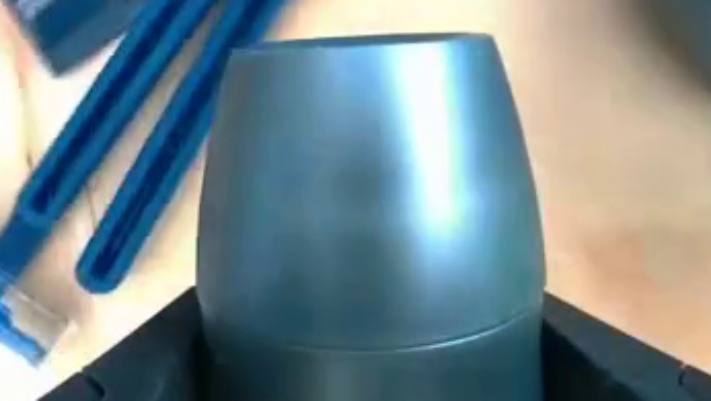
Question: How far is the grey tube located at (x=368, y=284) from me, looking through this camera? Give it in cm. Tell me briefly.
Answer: It's 7 cm away.

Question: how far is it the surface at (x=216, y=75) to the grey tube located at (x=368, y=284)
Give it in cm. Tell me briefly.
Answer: Roughly 8 cm.

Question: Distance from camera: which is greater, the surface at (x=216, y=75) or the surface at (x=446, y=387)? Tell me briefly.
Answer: The more distant is the surface at (x=216, y=75).

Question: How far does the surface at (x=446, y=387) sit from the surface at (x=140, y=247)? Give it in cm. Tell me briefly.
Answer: Roughly 9 cm in a straight line.

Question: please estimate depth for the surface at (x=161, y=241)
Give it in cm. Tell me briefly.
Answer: Looks like 14 cm.

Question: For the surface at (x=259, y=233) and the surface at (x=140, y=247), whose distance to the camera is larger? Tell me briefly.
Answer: That's the surface at (x=140, y=247).

